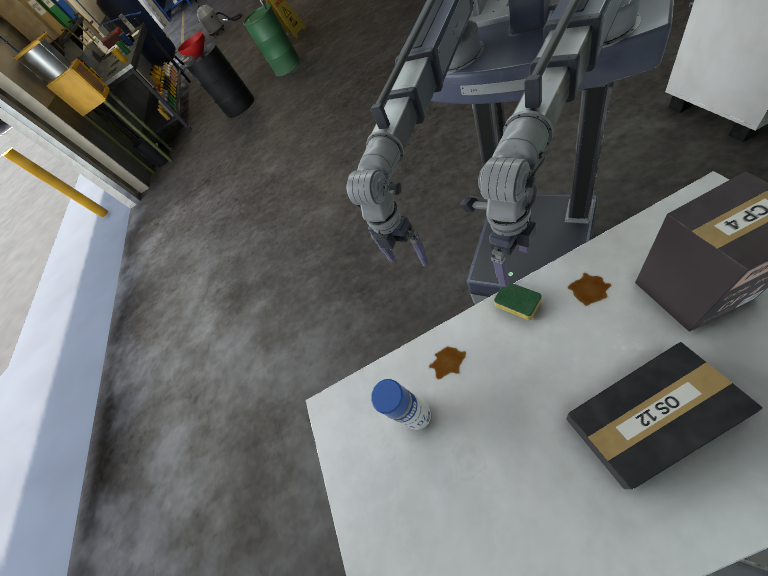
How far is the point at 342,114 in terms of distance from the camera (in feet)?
10.845

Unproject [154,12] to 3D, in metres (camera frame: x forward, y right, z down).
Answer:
(8.962, -6.161, -7.396)

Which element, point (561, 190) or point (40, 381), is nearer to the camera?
point (561, 190)

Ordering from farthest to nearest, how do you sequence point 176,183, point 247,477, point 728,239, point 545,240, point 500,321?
point 176,183
point 247,477
point 545,240
point 500,321
point 728,239

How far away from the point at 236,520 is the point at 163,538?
0.482 m

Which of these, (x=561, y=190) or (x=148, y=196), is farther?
(x=148, y=196)

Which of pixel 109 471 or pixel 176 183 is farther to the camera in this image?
pixel 176 183

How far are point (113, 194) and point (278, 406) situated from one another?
12.132 ft

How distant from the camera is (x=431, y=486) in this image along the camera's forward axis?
716 mm

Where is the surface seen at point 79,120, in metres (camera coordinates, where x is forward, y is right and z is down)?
(3.665, -3.343, -1.839)

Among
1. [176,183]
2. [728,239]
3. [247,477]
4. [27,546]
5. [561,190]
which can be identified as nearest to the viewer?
[728,239]

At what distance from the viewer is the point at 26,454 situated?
2.574 metres

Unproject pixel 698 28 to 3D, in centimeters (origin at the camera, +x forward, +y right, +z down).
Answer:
(157.7, 148.6, -122.6)

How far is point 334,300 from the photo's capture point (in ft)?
7.138

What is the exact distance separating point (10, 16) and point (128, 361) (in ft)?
12.579

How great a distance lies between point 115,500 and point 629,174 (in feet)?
11.699

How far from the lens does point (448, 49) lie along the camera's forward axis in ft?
2.499

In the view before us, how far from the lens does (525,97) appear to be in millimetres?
512

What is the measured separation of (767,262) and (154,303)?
11.622ft

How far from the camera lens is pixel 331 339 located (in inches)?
80.07

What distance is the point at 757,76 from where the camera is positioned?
147.1cm

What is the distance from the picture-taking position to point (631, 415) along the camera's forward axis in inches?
23.63

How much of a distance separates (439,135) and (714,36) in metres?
1.519
